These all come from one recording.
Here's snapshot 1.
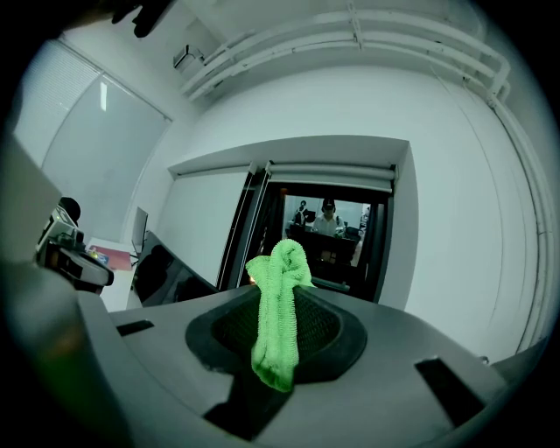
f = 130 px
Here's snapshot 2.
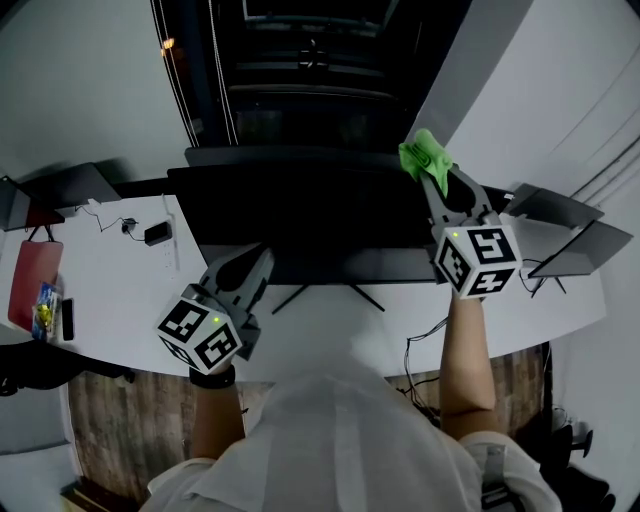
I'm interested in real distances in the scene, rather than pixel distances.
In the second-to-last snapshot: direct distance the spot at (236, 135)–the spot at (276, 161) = 343 mm
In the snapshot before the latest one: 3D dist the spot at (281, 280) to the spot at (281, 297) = 13 mm
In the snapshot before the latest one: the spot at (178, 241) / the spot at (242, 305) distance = 1292 mm
